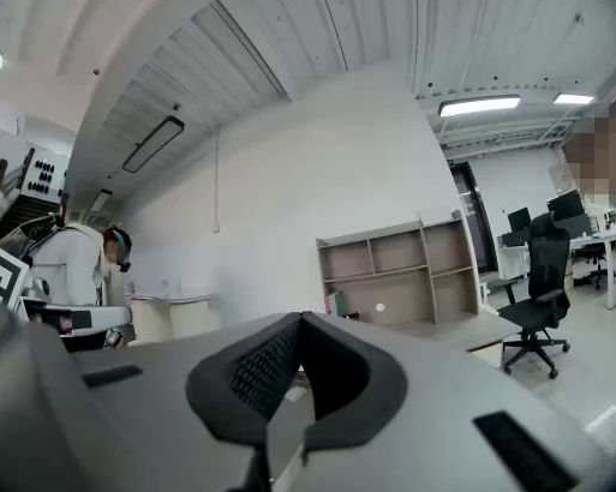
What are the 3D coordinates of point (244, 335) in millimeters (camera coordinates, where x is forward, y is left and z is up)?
(74, 27, -40)

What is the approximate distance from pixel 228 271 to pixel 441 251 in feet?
5.303

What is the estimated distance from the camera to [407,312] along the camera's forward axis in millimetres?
1045

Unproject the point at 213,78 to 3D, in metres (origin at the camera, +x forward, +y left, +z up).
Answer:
(1.142, 0.881, 1.541)

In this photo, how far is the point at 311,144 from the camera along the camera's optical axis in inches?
52.65

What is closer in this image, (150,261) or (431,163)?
(431,163)

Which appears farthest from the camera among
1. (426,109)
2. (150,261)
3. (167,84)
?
(150,261)

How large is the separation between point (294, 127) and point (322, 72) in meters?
0.695

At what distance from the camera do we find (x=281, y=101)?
1.481m

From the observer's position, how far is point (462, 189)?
2.745 meters

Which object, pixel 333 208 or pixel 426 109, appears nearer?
pixel 333 208

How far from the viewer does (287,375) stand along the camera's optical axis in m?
0.087

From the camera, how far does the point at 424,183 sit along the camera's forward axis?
104.9cm

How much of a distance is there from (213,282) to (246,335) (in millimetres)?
1763

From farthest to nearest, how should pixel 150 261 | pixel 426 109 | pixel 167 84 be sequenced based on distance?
1. pixel 150 261
2. pixel 426 109
3. pixel 167 84

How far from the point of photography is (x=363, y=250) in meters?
1.162

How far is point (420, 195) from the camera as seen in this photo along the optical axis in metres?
1.056

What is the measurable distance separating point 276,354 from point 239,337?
20 millimetres

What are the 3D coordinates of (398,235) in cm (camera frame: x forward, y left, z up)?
(109.3, -57.3, 5.7)

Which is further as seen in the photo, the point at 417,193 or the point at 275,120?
the point at 275,120

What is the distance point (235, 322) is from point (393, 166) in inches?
68.85

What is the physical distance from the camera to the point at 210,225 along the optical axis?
163.7 cm

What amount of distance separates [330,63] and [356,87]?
37.6cm
